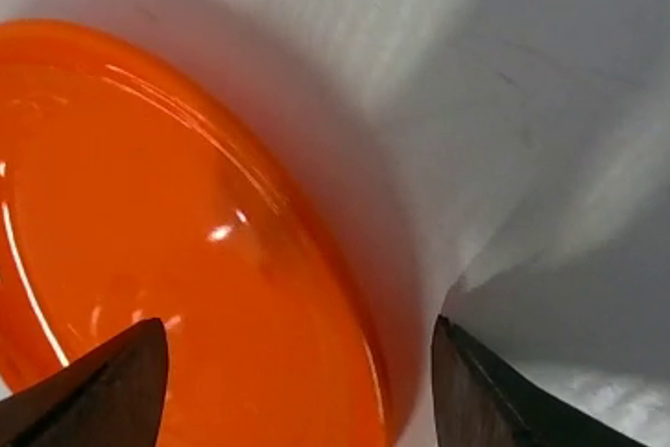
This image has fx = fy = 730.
Q1. Say whether the orange plate @ [96, 198] is left of the gripper.
(A) No
(B) Yes
A1. B

Q2. How far to go forward till I'm level with the orange plate @ [96, 198]?
(A) 0.070 meters
(B) 0.042 meters
(C) 0.191 meters
(D) 0.116 meters
A2. B

